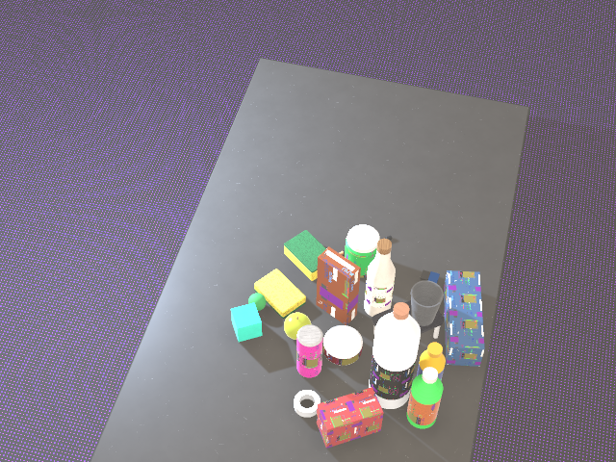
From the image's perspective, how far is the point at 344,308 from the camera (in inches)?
84.92

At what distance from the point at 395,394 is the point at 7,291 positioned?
1.47 meters

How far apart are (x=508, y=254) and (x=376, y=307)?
3.430 feet

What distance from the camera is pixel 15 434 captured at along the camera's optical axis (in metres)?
2.71

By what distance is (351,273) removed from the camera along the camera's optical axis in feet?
6.78

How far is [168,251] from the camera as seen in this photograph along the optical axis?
10.182 feet

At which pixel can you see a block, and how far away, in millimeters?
(246, 321), 2141 millimeters

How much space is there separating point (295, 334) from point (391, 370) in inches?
10.82

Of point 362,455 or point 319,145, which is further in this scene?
point 319,145

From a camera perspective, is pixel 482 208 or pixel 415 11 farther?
pixel 415 11

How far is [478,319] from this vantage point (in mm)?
2130

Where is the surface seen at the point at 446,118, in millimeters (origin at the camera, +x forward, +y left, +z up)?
(2602, -362, 294)

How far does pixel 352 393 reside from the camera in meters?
2.01

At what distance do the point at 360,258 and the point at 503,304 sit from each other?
922 mm

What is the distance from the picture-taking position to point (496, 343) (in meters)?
2.91

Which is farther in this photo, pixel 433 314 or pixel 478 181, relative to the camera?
pixel 478 181

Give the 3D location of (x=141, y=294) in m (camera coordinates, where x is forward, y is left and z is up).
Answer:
(3.003, 0.502, -0.191)

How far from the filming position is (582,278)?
10.026ft
